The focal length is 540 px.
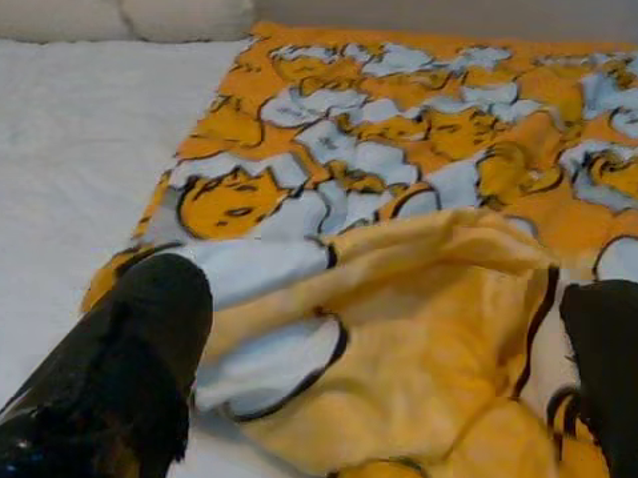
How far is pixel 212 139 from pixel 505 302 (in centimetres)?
46.0

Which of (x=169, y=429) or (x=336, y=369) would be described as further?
(x=336, y=369)

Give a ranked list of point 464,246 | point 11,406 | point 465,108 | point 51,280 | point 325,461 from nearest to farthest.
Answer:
point 11,406 < point 325,461 < point 464,246 < point 51,280 < point 465,108

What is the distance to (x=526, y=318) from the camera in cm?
28.2

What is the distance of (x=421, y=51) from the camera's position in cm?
106.1

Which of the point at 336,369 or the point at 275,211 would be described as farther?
the point at 275,211

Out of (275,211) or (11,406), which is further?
(275,211)

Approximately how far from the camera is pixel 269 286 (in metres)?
0.303

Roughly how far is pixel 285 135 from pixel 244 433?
0.457 m

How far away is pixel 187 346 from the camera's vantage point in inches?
3.41

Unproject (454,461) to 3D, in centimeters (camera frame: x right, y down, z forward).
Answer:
(7.0, 11.5, 27.5)

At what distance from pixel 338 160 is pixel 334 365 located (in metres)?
0.344

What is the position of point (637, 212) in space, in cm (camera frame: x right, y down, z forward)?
(32.0, -2.7, 52.4)

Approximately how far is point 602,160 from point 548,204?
166 mm

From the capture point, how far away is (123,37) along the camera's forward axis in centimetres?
113.4

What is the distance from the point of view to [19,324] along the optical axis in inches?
15.67

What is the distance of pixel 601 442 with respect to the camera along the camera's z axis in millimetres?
86

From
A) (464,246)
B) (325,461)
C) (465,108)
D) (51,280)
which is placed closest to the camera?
(325,461)

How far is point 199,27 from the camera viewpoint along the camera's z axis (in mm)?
1128

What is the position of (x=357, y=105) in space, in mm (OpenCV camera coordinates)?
(56, -192, 776)

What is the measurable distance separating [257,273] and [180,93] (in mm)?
612

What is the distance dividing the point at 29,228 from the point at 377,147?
0.375m

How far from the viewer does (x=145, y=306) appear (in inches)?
3.21
